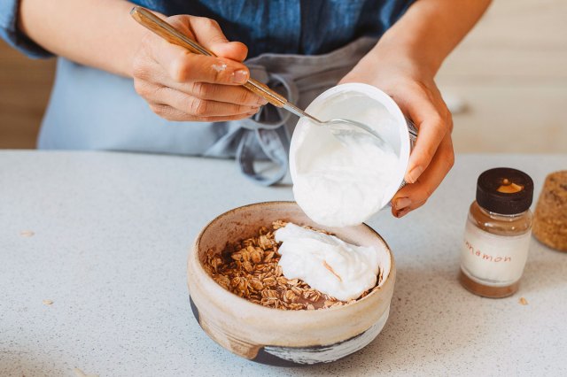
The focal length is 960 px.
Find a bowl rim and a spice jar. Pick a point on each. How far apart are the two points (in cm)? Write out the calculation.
Bowl rim: pixel (275, 310), depth ≈ 64.0 cm
Spice jar: pixel (497, 234), depth ≈ 74.0 cm
Gap in the image plane ≈ 17.7 cm
Depth gap = 74.0 - 64.0 = 10.0 cm
Straight-line distance = sqrt(gap in the image plane^2 + depth gap^2) = sqrt(17.7^2 + 10.0^2) = 20.3 cm
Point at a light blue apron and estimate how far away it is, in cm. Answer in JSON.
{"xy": [142, 130], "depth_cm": 96.5}
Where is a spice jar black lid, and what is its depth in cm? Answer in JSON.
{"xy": [504, 190], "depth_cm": 73.6}
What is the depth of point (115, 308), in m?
0.741
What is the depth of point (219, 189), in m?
0.912
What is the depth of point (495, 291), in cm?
76.7
